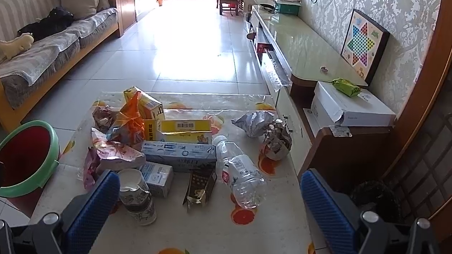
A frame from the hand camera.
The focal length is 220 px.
Is a left pan the correct fix for the paper cup being off-centre?
Yes
Which way should the paper cup slide to reach the nearer side edge of the photo, right or left?
Left
